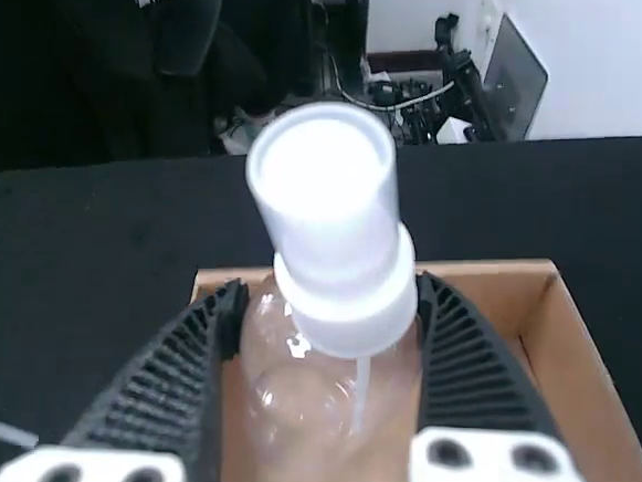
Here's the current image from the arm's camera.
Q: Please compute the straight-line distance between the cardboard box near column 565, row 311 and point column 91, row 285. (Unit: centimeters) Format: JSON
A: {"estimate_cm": 25.5}
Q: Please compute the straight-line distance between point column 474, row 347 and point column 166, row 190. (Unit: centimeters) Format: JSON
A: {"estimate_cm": 29.0}
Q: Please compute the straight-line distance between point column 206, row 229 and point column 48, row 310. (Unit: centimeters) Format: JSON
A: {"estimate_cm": 10.2}
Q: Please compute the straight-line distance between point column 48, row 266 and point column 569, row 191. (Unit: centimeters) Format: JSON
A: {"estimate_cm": 33.4}
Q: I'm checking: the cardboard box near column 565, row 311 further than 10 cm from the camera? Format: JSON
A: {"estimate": true}
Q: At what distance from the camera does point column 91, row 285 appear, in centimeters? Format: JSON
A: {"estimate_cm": 30.0}
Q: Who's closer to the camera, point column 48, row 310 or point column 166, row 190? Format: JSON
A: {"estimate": "point column 48, row 310"}
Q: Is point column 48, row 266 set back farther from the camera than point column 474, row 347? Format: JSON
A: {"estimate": true}
